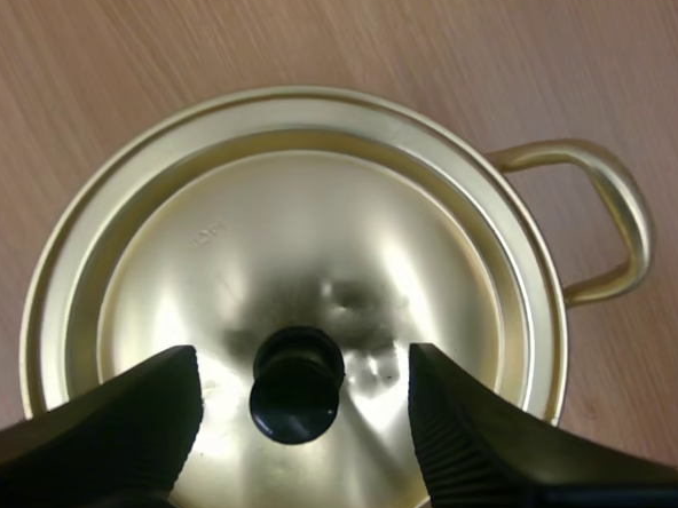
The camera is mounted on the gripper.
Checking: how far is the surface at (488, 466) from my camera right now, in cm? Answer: 6.3 centimetres
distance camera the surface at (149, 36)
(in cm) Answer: 19.4 centimetres
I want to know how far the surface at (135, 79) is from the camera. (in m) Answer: 0.196 metres
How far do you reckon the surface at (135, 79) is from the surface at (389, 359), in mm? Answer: 162 millimetres
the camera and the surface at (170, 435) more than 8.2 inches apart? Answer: nope
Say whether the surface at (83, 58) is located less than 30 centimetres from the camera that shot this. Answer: yep
